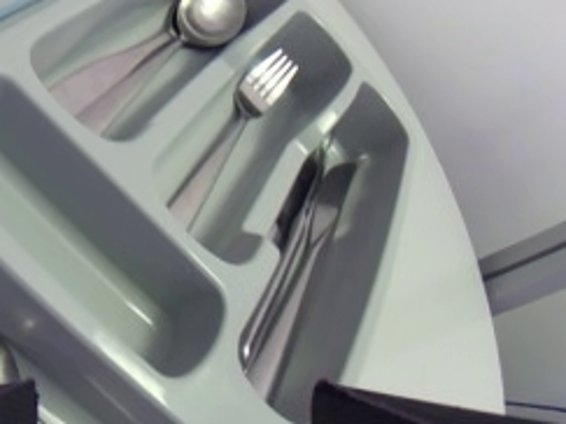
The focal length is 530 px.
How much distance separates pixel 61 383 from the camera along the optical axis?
0.515ft

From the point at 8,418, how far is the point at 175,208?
0.167 meters

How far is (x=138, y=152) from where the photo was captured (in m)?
0.186

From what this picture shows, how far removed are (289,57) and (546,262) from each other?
0.369 metres

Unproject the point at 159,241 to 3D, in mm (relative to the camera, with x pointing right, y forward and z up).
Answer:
(-43, 182, -10)

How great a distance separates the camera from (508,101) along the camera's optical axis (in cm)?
67.9

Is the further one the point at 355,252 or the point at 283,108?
the point at 283,108

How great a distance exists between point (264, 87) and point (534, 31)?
459mm

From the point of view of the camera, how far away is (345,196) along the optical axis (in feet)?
1.179

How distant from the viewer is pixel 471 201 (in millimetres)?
796

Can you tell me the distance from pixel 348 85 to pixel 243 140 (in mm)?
81

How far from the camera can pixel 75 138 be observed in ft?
0.552

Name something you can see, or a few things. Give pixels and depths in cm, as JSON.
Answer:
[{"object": "round-bowled metal spoon", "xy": [203, 10], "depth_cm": 32.0}, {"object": "metal fork", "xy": [262, 80], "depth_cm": 34.4}, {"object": "dark-handled knife", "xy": [308, 241], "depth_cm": 31.4}]

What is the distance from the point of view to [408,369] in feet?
1.168

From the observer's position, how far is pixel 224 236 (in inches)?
9.70

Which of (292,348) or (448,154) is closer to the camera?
(292,348)

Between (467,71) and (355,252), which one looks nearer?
(355,252)

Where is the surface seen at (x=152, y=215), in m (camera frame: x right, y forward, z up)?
(-0.045, 0.179, -0.001)
